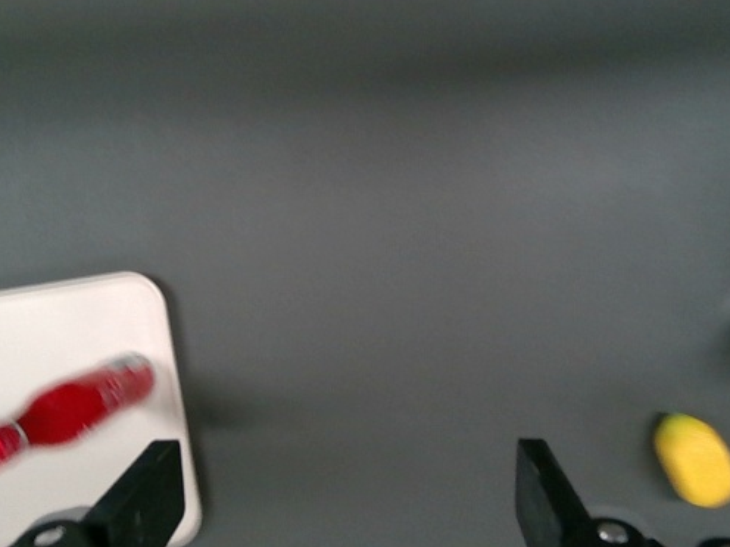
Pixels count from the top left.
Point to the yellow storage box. I can't spot any yellow storage box.
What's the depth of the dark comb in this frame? This image doesn't seem to have a dark comb in it.
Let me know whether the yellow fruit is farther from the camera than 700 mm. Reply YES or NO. NO.
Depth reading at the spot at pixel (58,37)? 545 mm from the camera.
